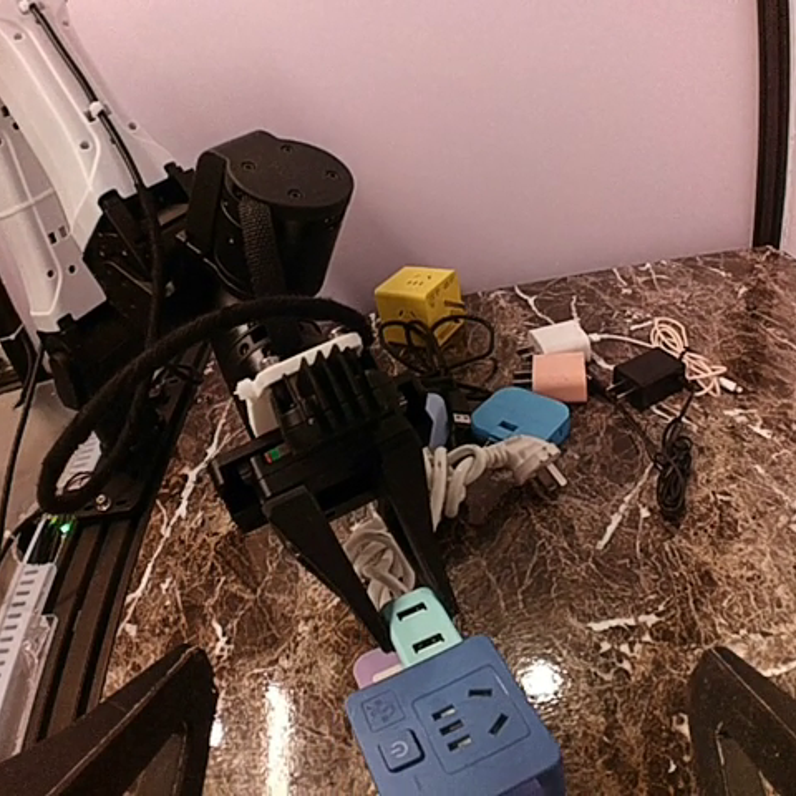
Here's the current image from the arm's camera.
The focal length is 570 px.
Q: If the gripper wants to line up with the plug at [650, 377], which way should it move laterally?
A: right
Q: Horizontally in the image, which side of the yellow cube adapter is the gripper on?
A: right
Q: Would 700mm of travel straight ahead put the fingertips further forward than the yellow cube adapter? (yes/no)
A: Yes
